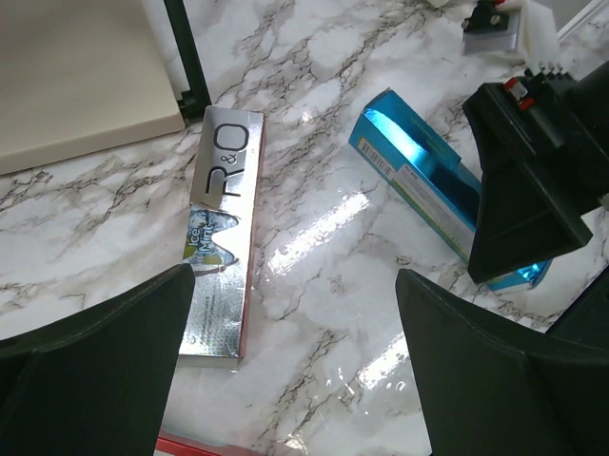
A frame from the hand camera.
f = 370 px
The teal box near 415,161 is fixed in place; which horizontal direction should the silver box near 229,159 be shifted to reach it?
right

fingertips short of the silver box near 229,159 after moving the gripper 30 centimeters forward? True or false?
False

